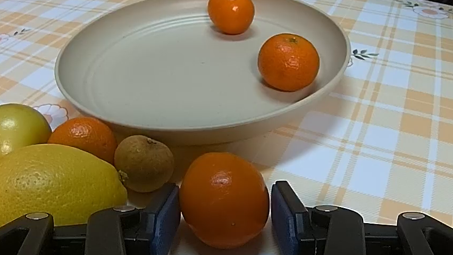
If the image's left-right axis were kept as is, which side of the brown kiwi-like fruit near (144,165) would the pale yellow fruit near (2,133) be on: left or right? Answer in JSON.
Answer:
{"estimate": "left"}
If the image were rotated by 180 degrees, would the pale yellow fruit near (2,133) lie to the left or right of the brown kiwi-like fruit near (144,165)? Answer in JSON.
Answer:
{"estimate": "right"}
If the goal is to get the beige plate near (117,93) nearer the photo's vertical midline, should I tap its left or right side? Answer in JSON.
Answer:
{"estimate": "left"}
